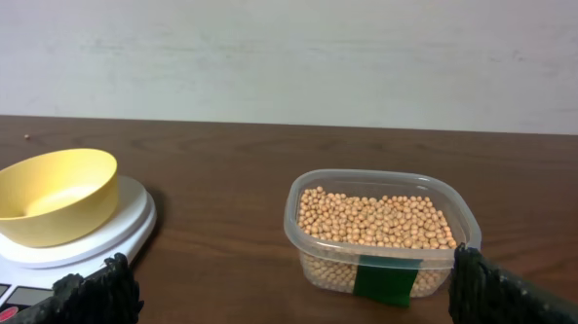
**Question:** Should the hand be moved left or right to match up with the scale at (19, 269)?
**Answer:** left

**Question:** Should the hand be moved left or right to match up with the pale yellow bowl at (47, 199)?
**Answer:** left

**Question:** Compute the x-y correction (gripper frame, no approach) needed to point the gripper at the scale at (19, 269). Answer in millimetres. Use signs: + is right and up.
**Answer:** [-244, -127]

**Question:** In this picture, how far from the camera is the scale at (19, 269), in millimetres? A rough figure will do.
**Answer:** 286

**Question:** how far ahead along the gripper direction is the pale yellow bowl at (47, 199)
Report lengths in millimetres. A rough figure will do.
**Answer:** 221

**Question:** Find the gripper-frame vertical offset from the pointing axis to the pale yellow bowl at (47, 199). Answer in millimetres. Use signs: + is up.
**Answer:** -95

